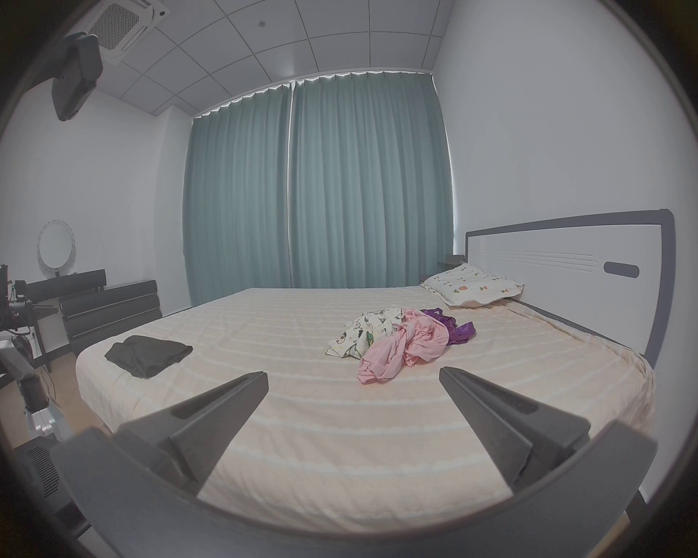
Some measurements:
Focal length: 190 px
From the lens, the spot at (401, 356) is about forty-six centimetres away.
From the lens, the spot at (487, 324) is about sixty-six centimetres away.
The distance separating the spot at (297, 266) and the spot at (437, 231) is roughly one hundred fifty centimetres.
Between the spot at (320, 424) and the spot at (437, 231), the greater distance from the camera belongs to the spot at (437, 231).
